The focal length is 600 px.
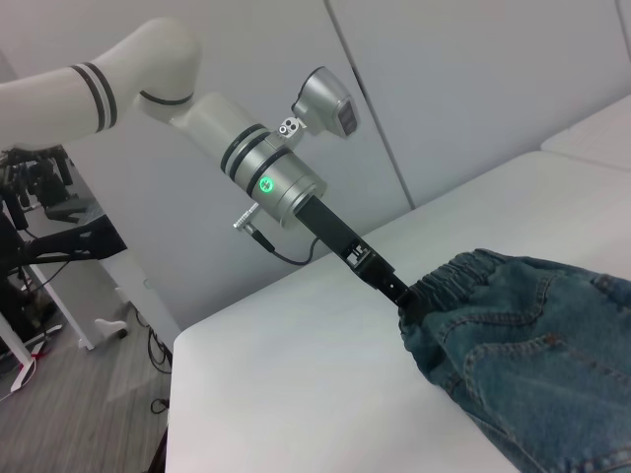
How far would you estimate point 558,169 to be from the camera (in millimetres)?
774

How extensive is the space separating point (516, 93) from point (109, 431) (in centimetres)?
190.8

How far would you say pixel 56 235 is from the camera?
58.78 inches

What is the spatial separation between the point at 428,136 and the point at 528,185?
0.515 ft

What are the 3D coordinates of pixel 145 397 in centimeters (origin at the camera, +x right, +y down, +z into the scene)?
(-66.8, 60.6, 227.7)

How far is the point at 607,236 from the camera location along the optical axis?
58.6 cm

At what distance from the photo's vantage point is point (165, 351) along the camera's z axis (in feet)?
6.071

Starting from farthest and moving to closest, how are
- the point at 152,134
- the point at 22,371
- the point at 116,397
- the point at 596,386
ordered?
1. the point at 22,371
2. the point at 116,397
3. the point at 152,134
4. the point at 596,386

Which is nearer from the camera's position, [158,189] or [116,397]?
[158,189]

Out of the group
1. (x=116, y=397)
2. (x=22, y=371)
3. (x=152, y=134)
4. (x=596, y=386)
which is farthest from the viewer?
(x=22, y=371)

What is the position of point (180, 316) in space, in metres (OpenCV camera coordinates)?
(-0.208, 0.117, 0.883)

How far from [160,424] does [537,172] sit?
168.3cm

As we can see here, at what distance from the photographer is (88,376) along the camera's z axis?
2684 millimetres

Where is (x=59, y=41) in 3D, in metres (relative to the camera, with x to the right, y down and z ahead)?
(-0.310, -0.232, 0.713)

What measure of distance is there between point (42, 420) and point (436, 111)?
231.3cm

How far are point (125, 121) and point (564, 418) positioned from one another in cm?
60.5

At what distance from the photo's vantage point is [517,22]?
81.0 centimetres

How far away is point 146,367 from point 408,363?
2164mm

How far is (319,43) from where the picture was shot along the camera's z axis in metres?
0.768

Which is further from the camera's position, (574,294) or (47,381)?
(47,381)

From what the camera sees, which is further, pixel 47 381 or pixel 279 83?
pixel 47 381

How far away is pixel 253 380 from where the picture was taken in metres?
0.637

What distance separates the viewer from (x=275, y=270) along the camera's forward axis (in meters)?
0.875
